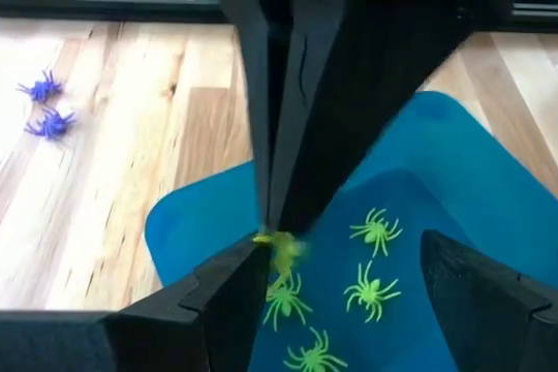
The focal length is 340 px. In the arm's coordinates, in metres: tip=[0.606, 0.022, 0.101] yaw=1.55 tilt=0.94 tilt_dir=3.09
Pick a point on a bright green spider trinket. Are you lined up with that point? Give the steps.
Bright green spider trinket: at (379, 236)
Going straight down, the gripper lands at: (329, 319)
Error right in the image ~ 0.033 m
Error up in the image ~ 0.052 m
Image right, in the arm's axes = (cos(yaw), sin(yaw)) = (cos(1.55), sin(1.55)) = (0.021, 1.000)
Image up, in the arm's axes = (-sin(yaw), cos(yaw)) = (-1.000, 0.021)
Move = error right * image right + error up * image up = 0.033 * (0.021, 1.000) + 0.052 * (-1.000, 0.021) = (-0.051, 0.034) m
Goal = tip + move = (0.606, 0.022) + (-0.051, 0.034) = (0.555, 0.056) m
Length of the move = sqrt((-0.051)**2 + 0.034**2) = 0.061 m
Lined up (within 0.02 m)? 0.061 >= 0.02, so no
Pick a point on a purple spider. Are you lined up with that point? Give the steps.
Purple spider: at (53, 125)
Going straight down, the gripper lands at: (329, 319)
Error right in the image ~ -0.210 m
Error up in the image ~ 0.134 m
Image right, in the arm's axes = (cos(yaw), sin(yaw)) = (cos(1.55), sin(1.55)) = (0.021, 1.000)
Image up, in the arm's axes = (-sin(yaw), cos(yaw)) = (-1.000, 0.021)
Move = error right * image right + error up * image up = -0.210 * (0.021, 1.000) + 0.134 * (-1.000, 0.021) = (-0.138, -0.207) m
Goal = tip + move = (0.606, 0.022) + (-0.138, -0.207) = (0.468, -0.185) m
Length of the move = sqrt((-0.138)**2 + (-0.207)**2) = 0.249 m
Lined up (within 0.02 m)? 0.249 >= 0.02, so no
